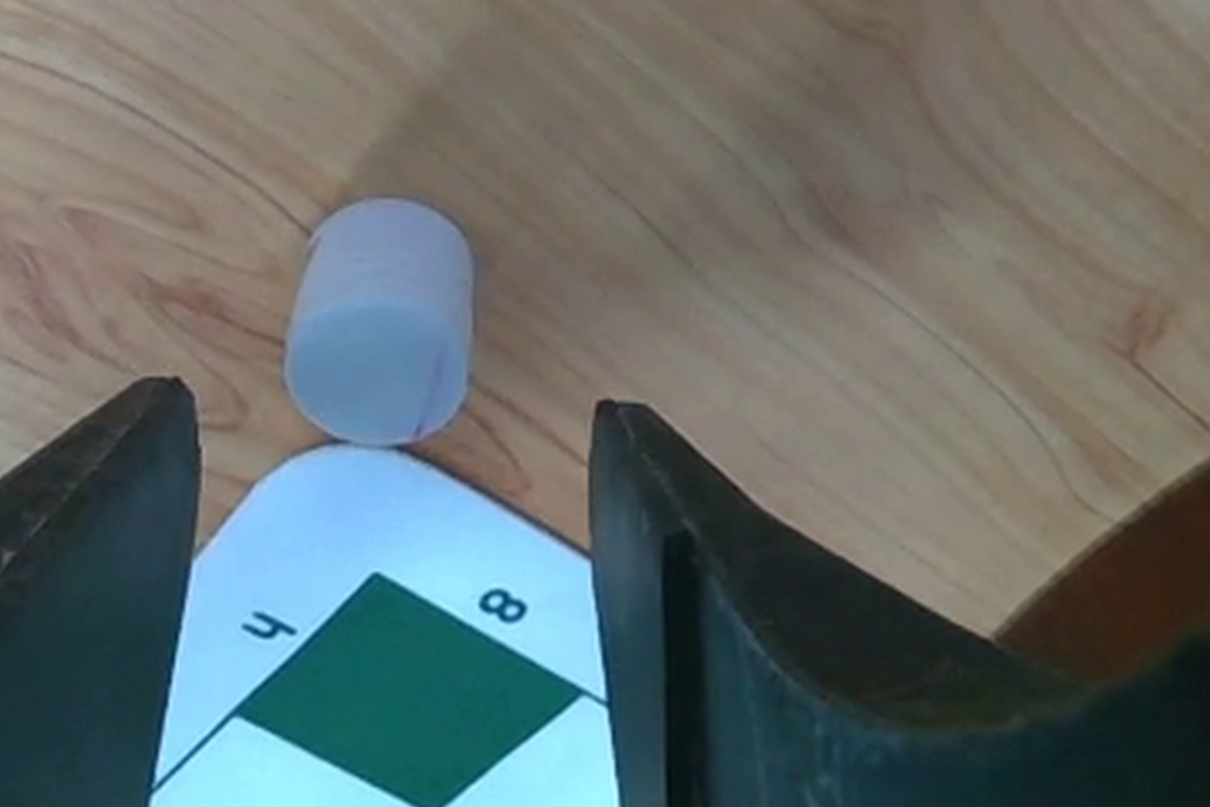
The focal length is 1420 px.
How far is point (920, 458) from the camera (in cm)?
17.9
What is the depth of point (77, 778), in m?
0.105
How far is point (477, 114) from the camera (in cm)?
15.7
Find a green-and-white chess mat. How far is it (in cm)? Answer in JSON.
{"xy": [378, 785], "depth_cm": 21.7}
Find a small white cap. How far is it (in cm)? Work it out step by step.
Location: (381, 322)
Edges: (368, 446), (395, 199)
Apparent size = sqrt((395 - 368)**2 + (446 - 199)**2) = 248 px
True size ~ 2.8 cm
Depth = focal length * true size / apparent size = 1420 * 2.8 / 248 = 16.0 cm
